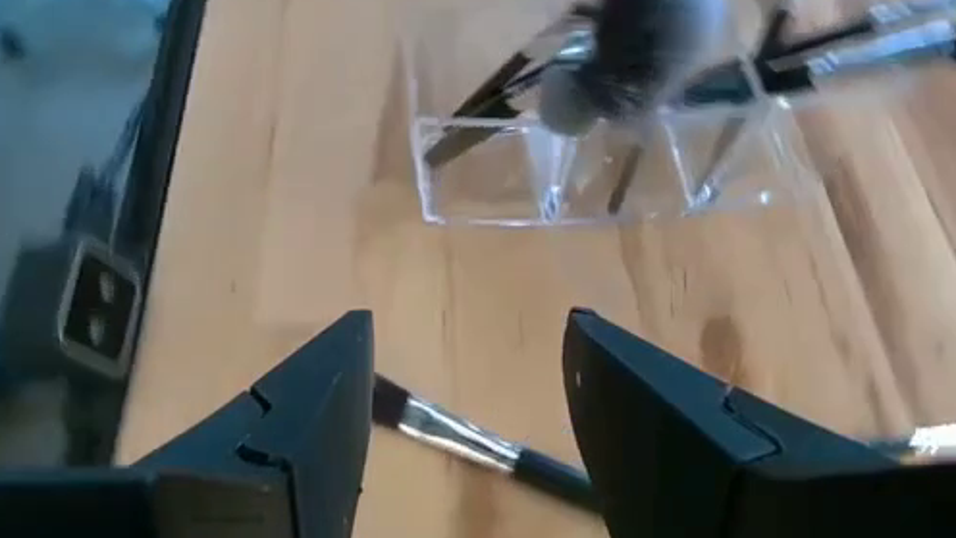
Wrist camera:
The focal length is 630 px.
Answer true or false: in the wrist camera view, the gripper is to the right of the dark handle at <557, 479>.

False

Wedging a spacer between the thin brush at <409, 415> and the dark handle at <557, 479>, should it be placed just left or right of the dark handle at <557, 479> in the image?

Left

